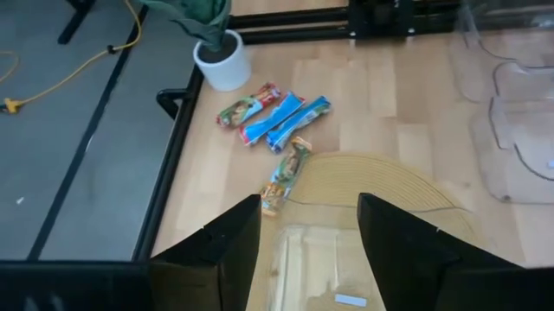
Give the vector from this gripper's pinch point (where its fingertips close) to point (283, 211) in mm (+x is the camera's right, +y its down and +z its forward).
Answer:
(-4, 64, 330)

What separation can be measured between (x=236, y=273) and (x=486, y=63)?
0.59m

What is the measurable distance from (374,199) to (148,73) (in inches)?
87.67

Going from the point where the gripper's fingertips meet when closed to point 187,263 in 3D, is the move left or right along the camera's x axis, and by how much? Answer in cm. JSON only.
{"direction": "left", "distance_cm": 2.9}

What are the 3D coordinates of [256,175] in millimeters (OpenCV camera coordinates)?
(-39, 29, 477)

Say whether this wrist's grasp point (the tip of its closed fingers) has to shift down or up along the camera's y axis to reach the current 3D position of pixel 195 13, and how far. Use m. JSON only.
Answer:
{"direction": "up", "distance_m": 0.248}

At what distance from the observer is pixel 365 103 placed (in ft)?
1.65

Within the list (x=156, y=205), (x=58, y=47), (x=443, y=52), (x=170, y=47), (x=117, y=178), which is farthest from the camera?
(x=58, y=47)

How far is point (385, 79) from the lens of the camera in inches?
20.30

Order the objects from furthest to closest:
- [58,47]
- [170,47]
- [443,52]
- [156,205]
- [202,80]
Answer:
[58,47] > [170,47] > [202,80] > [443,52] > [156,205]

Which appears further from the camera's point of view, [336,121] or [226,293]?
[336,121]

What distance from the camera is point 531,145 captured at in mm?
411

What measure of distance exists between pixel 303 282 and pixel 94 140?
1920mm

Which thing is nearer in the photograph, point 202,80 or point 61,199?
point 202,80

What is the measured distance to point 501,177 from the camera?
15.72 inches

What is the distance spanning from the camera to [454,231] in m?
0.38

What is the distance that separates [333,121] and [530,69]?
33.7 centimetres

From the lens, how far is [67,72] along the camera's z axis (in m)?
2.18

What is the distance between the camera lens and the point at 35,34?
8.280 feet

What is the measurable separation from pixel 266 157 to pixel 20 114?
8.241 ft

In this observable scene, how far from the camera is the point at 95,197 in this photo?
162.1 centimetres

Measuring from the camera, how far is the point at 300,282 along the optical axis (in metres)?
0.39

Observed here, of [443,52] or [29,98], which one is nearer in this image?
[443,52]

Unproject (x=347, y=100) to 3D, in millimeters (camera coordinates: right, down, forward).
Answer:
(123, -106, 511)

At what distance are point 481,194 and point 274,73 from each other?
41.3 cm

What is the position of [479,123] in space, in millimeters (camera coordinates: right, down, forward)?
(318, -57, 444)

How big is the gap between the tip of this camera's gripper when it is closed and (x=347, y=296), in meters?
0.32
